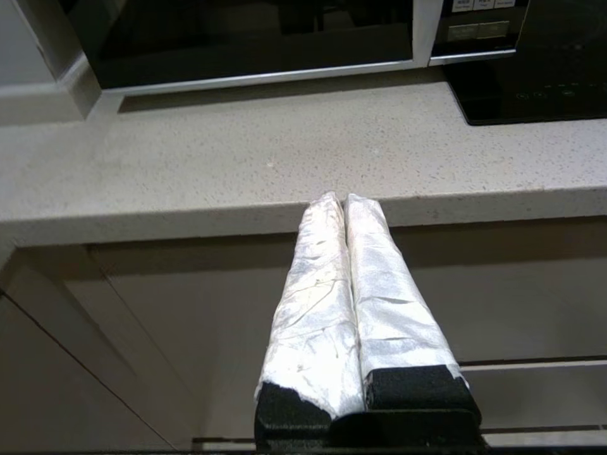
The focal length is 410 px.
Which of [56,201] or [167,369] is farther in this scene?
[167,369]

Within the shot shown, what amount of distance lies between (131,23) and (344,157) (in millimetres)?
260

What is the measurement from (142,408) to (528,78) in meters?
0.744

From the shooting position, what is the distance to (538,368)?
590 millimetres

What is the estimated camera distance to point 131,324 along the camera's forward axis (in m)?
0.531

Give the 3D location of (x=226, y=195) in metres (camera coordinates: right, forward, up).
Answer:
(-0.071, 0.381, 0.029)

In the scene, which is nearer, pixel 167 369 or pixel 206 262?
pixel 206 262

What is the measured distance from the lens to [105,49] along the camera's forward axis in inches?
17.22

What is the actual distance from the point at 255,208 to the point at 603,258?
14.03 inches

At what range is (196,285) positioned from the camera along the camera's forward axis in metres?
0.466

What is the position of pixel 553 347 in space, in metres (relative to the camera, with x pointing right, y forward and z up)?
(0.341, 0.554, -0.164)

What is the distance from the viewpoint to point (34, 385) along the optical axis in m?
0.451

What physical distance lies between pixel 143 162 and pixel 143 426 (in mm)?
511

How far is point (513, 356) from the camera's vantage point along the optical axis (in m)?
0.573

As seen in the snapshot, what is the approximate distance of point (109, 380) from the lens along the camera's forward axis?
59.2cm

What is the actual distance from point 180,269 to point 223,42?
24.8 centimetres

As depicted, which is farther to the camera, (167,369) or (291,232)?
(167,369)

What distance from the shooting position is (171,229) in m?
0.387

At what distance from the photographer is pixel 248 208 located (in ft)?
1.217

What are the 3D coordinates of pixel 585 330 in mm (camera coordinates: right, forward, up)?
(360, 519, -132)

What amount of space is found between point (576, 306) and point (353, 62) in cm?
38.5
